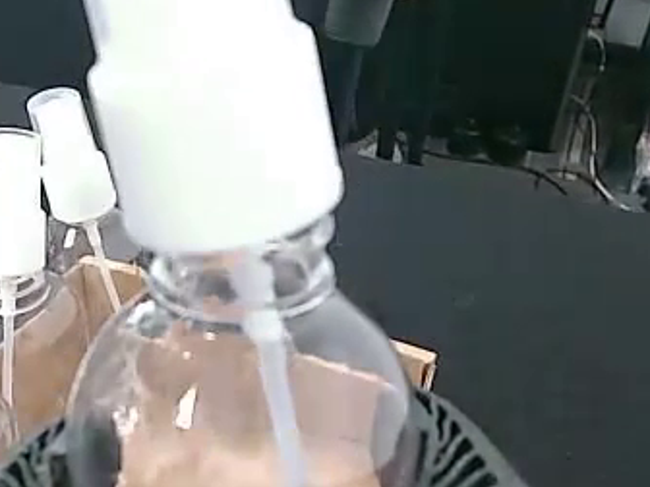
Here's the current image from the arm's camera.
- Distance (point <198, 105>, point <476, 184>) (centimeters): 39.0
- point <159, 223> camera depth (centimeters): 9.5
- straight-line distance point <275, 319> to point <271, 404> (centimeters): 1.0
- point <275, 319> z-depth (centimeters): 10.2
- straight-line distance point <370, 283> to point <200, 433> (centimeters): 31.1
